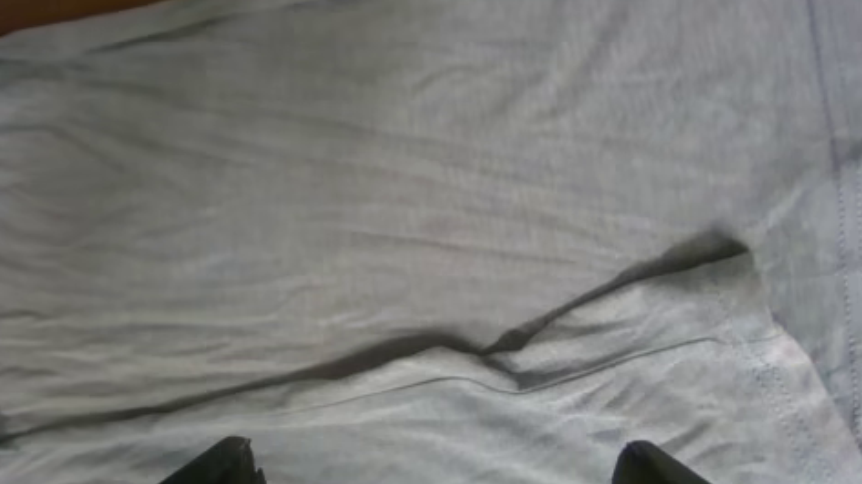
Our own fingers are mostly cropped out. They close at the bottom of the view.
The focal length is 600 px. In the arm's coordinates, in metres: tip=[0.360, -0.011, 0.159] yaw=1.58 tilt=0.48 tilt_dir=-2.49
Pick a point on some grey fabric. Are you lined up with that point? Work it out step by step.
Grey fabric: pixel (267, 181)
Where the gripper would land: (553, 314)
Error right in the picture ≈ -0.140 m
Error up in the picture ≈ 0.058 m
Picture right, in the arm's axes = (cos(yaw), sin(yaw)) = (cos(1.58), sin(1.58)) = (-0.009, 1.000)
Picture up, in the arm's axes = (-sin(yaw), cos(yaw)) = (-1.000, -0.009)
Move = error right × picture right + error up × picture up = -0.140 × (-0.009, 1.000) + 0.058 × (-1.000, -0.009) = (-0.057, -0.141) m
Target = tip + move = (0.360, -0.011) + (-0.057, -0.141) = (0.303, -0.152) m
Length of the move = √((-0.057)² + (-0.141)²) = 0.152 m
Lined up (within 0.02 m)? 0.152 ≥ 0.02, so no
